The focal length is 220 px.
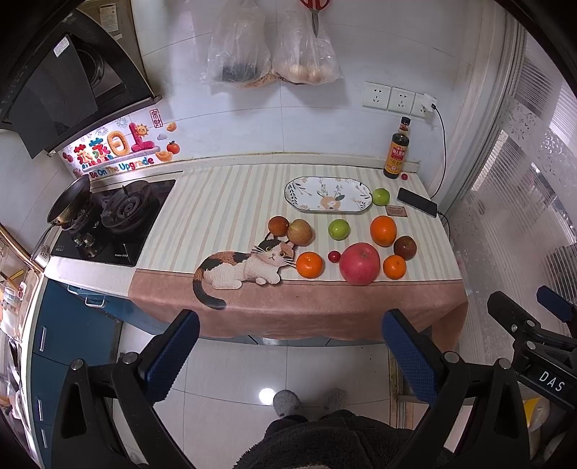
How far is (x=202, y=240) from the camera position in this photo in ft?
1.975

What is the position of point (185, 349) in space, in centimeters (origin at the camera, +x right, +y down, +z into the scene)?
(-4.9, 5.0, 8.9)

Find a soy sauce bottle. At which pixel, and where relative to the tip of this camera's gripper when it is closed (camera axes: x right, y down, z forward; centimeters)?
[397, 152], offset (37.1, -35.0, 51.0)

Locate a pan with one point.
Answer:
(70, 201)

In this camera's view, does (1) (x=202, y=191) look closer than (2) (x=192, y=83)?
No

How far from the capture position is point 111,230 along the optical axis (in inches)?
24.45

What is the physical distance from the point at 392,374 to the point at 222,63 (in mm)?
1507

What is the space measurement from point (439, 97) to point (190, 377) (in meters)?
1.723

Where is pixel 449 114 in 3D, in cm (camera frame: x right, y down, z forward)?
(56.5, -46.0, 52.2)

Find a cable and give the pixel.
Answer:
[444,157]

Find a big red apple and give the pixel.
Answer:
(360, 263)

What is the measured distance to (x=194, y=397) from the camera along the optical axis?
938 millimetres

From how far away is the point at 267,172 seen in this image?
763 mm

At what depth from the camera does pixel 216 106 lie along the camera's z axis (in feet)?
1.977

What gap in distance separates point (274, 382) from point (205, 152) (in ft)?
3.754

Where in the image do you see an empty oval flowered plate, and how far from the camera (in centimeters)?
(328, 195), 68.0 centimeters

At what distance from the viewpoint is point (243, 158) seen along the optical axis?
0.776 metres

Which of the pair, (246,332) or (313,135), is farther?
(313,135)

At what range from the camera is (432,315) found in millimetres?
508

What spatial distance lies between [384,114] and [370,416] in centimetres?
137.7

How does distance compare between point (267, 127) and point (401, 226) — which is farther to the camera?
point (267, 127)

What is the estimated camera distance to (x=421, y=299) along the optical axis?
48.1 centimetres
